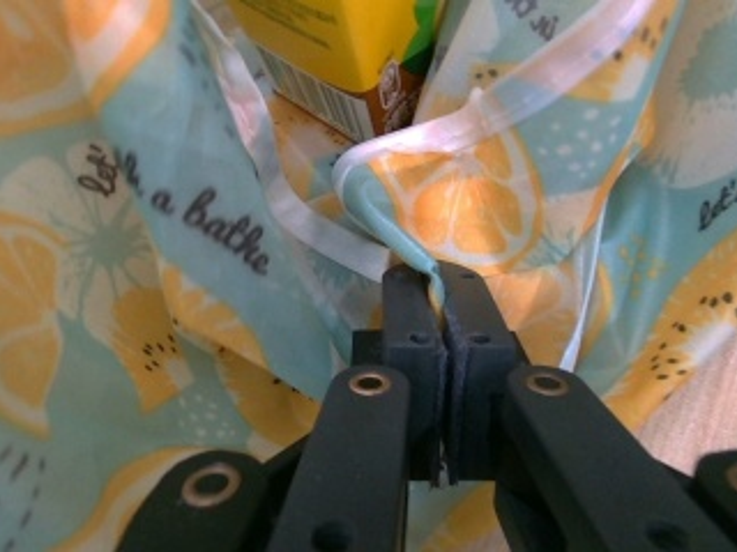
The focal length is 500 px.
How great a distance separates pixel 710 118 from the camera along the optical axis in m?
0.127

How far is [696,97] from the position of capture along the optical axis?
0.422ft

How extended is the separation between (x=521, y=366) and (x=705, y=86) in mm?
104

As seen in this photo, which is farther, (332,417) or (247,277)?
(247,277)

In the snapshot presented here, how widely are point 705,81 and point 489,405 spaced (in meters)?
0.110

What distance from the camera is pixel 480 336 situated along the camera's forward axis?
80 millimetres

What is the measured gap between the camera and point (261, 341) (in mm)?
115

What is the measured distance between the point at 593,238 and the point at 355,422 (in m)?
0.079

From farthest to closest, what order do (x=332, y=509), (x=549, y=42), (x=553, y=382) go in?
(x=549, y=42)
(x=553, y=382)
(x=332, y=509)

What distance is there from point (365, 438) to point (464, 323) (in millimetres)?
30

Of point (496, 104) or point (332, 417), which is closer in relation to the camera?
point (332, 417)

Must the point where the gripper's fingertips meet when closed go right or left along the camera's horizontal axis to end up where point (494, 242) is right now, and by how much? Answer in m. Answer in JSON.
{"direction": "right", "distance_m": 0.018}

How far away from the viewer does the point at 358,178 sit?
10.1 centimetres

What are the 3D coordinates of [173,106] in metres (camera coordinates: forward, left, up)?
(0.107, 0.042, 0.036)

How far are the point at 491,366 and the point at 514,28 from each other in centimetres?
7.4

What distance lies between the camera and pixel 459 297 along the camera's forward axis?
0.091 meters

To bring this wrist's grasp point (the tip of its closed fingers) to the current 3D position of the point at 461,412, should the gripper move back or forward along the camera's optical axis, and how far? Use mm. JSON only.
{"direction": "back", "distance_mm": 31}

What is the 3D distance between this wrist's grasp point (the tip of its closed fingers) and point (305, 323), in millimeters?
27

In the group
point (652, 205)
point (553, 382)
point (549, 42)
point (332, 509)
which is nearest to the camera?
point (332, 509)

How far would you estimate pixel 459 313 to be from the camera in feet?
0.282

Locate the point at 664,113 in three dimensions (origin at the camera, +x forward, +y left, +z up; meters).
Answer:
(0.134, -0.081, 0.044)

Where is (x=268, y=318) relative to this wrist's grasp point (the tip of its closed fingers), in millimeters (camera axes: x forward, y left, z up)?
(3, 35, -3)

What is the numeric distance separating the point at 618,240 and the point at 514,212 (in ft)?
0.096

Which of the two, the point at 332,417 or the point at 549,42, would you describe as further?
the point at 549,42

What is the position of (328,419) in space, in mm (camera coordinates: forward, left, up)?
(65, 5, -19)

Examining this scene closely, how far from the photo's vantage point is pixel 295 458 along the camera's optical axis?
0.228 ft

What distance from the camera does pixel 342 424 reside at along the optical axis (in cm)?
6.4
